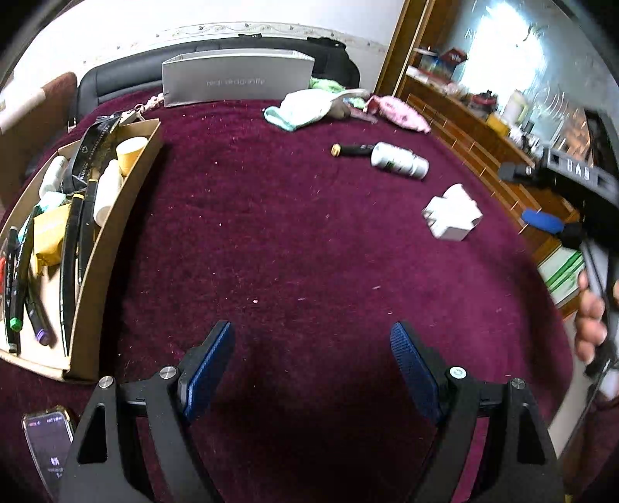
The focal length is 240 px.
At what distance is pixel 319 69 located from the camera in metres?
1.099

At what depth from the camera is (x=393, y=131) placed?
0.405 meters

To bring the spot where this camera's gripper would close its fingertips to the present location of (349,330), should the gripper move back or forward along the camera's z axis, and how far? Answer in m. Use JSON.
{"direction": "forward", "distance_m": 0.028}

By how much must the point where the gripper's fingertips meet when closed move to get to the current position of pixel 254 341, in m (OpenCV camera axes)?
(-0.035, 0.015, 0.011)

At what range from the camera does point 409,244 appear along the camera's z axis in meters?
0.222

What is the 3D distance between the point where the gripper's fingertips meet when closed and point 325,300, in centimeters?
4.0

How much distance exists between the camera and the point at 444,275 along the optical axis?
208 mm

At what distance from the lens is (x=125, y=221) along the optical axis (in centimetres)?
16.3

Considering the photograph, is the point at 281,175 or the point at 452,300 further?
the point at 281,175

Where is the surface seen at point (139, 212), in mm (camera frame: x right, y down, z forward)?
(-161, -46, 178)

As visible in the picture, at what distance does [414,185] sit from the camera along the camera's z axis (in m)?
0.292

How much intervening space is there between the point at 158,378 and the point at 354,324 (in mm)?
130

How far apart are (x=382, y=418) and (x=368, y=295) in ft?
0.307

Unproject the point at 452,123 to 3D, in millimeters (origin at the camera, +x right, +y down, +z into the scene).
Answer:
(646, -629, 798)

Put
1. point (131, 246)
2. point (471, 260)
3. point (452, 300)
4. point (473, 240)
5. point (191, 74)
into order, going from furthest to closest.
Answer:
point (191, 74) → point (473, 240) → point (471, 260) → point (452, 300) → point (131, 246)

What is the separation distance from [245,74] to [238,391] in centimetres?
46.3

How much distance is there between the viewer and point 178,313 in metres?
0.139

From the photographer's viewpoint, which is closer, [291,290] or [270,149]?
[291,290]

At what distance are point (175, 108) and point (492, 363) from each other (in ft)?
1.920

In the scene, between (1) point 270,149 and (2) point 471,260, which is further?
(1) point 270,149

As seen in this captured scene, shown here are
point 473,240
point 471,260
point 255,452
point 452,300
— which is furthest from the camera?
point 473,240

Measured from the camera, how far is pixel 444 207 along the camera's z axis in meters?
0.239

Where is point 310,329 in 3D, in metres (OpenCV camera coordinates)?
(0.000, 0.045, 0.154)

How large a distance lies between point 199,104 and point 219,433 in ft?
1.568

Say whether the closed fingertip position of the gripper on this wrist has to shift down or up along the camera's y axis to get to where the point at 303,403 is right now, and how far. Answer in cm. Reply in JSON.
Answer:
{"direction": "down", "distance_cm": 5.0}

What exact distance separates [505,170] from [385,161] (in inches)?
6.21

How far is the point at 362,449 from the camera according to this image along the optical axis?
0.111 metres
